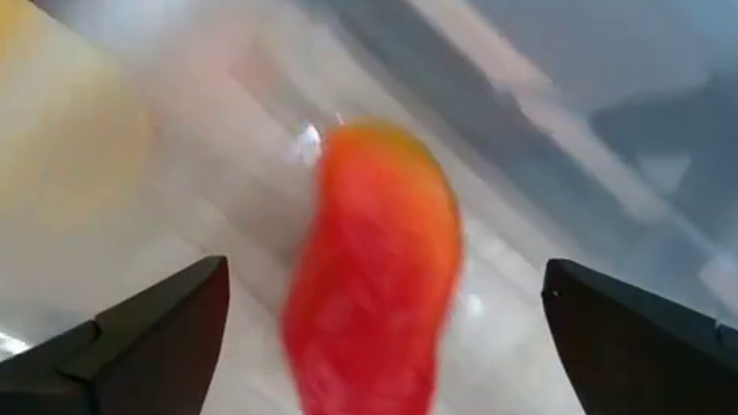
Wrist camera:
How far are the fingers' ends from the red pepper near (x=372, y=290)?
about 0.082 m
